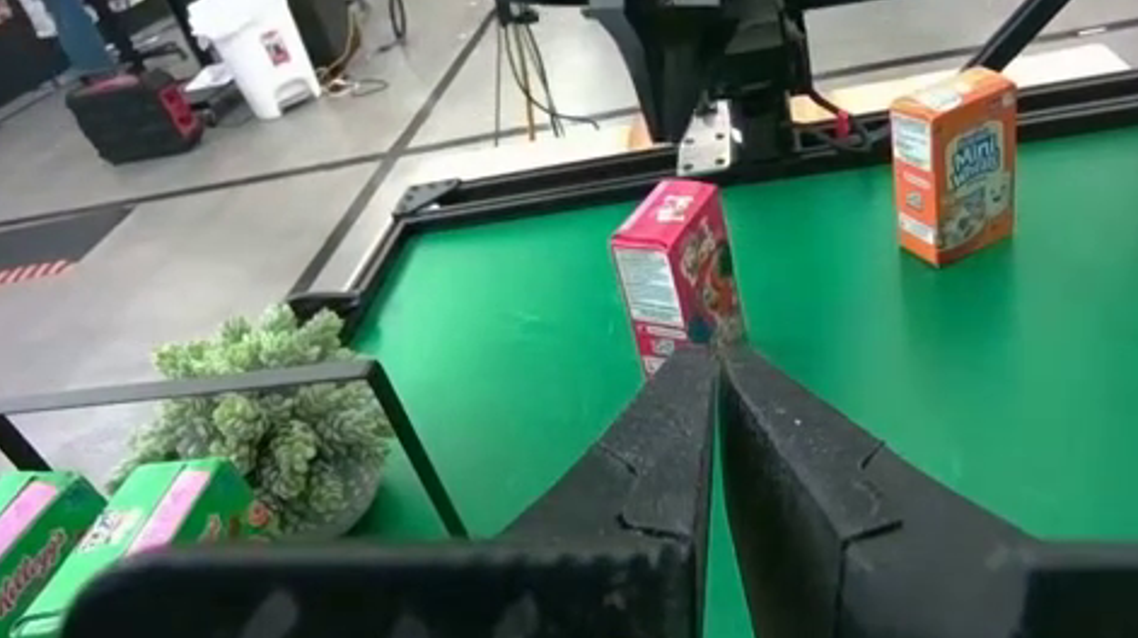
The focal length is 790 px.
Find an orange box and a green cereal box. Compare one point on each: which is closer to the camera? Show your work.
Orange box: pixel (955, 122), depth ≈ 51.5 cm
Green cereal box: pixel (182, 501), depth ≈ 29.2 cm
Comparison: 29.2 < 51.5
Answer: green cereal box
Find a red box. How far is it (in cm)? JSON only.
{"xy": [670, 238], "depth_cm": 45.6}
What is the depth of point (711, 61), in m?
0.41
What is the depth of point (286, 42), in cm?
392.7
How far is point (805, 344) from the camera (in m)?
0.53
